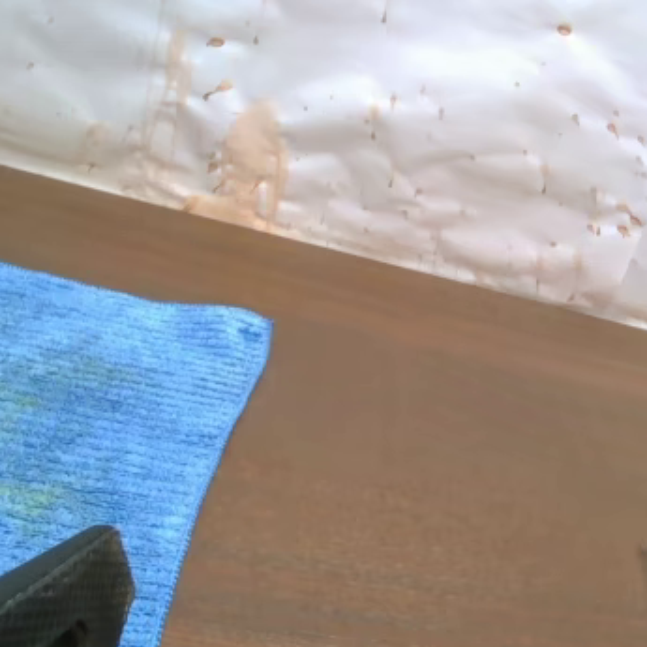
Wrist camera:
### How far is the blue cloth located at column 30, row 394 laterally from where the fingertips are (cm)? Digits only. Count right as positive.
-22.1

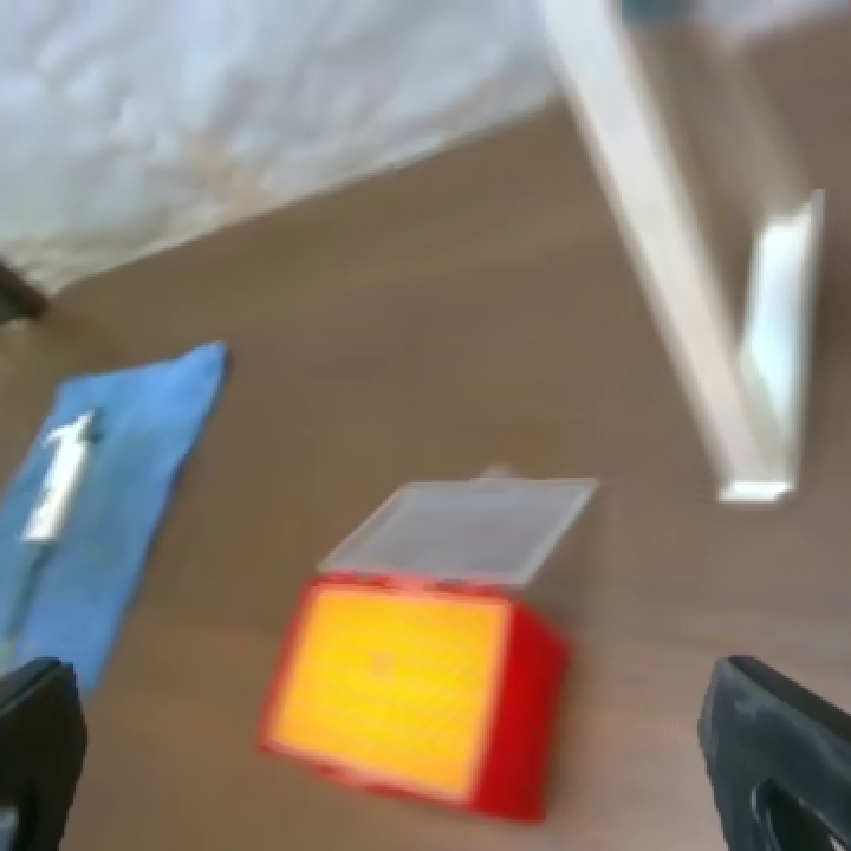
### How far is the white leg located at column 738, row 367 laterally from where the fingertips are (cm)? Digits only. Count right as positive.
13.2

